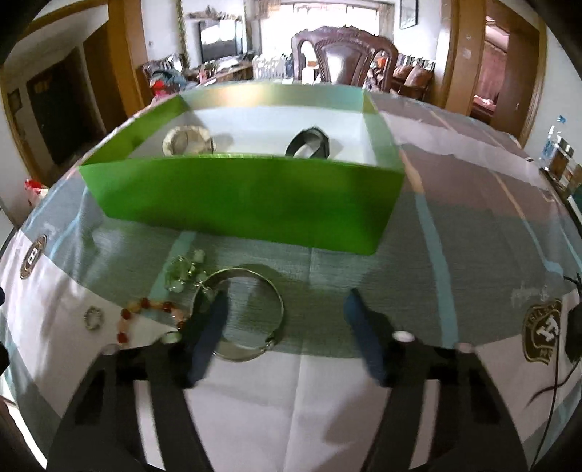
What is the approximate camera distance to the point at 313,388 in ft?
0.336

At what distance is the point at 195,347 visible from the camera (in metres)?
0.067

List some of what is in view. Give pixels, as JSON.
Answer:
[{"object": "small silver ring", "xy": [94, 318]}, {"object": "black cable", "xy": [556, 379]}, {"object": "red-orange bead bracelet", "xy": [146, 312]}, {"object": "silver bangle", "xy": [247, 320]}, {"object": "dark bangle", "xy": [311, 140]}, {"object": "beige bracelet", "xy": [187, 140]}]

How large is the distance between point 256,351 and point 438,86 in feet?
7.946

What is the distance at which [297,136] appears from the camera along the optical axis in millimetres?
231

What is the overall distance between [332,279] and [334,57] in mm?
954

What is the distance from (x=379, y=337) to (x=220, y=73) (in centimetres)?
438.8

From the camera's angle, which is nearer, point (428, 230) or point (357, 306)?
point (357, 306)

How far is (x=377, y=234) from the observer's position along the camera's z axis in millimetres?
138

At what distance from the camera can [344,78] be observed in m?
0.737

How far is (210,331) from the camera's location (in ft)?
0.268

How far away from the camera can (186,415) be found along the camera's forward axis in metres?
0.039

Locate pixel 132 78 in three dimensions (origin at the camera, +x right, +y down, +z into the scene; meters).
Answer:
(-2.074, -2.116, 1.859)

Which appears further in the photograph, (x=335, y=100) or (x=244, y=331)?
(x=335, y=100)

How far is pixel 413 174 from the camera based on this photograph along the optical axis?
22.7 centimetres

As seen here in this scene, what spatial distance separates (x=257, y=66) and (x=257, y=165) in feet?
16.742

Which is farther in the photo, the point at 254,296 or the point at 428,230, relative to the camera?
the point at 428,230

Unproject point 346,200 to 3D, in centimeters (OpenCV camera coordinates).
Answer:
(3.3, -2.0, 12.2)
